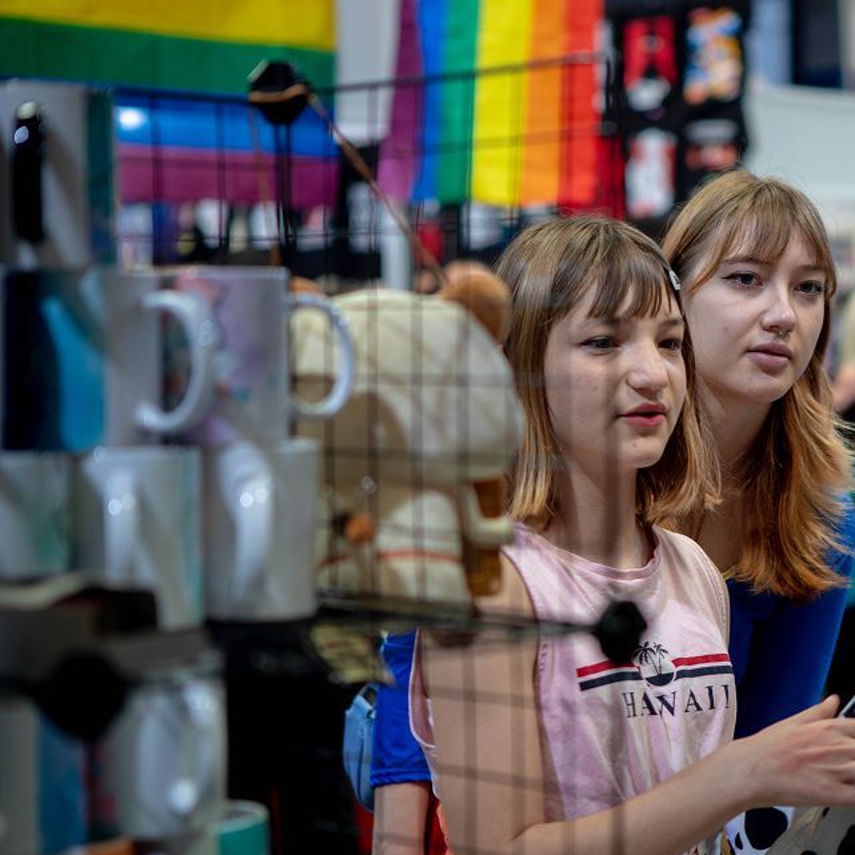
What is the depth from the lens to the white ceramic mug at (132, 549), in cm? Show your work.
Edge pixels: (160, 446), (162, 629)
True size parallel to the image plane ≈ 9.8 cm
Apparent size = √((162 − 160)² + (629 − 446)²) = 183 px
Focal length ≈ 3360 px
Depth = focal length × true size / apparent size = 3360 × 9.8 / 183 = 179.9 cm
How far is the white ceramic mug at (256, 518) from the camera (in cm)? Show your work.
Edge pixels: (261, 444), (261, 621)
True size parallel to the image plane ≈ 9.6 cm
Apparent size = 621 − 444 = 177 px
Depth = focal length × true size / apparent size = 3360 × 9.6 / 177 = 182.2 cm
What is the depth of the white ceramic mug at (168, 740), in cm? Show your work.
Edge pixels: (167, 673), (167, 841)
True size parallel to the image plane ≈ 9.0 cm
Apparent size = 841 − 673 = 168 px
Depth = focal length × true size / apparent size = 3360 × 9.0 / 168 = 180.0 cm
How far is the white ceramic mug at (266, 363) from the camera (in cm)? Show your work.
Edge pixels: (184, 331), (348, 331)
True size parallel to the image plane ≈ 9.0 cm
Apparent size = 348 − 184 = 164 px
Depth = focal length × true size / apparent size = 3360 × 9.0 / 164 = 184.4 cm
